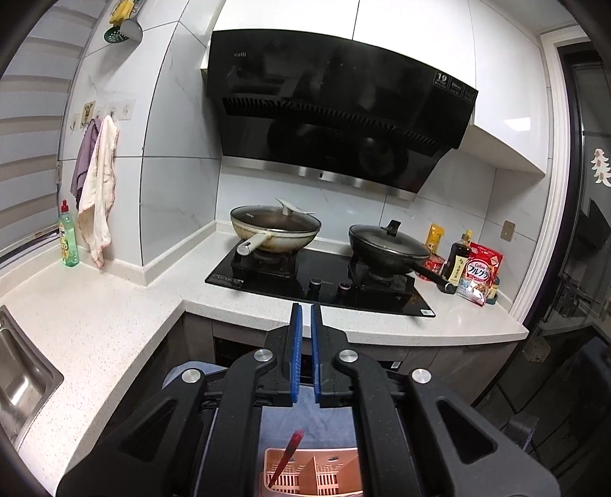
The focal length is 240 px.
pixel column 312, row 254 distance from lens (cm) = 102.9
est. distance pixel column 482, row 170 to pixel column 312, row 254 (cm) = 104.9
pixel column 231, row 312 camera range (cm) = 56.5
pixel column 352, row 379 distance from lens (cm) = 6.9
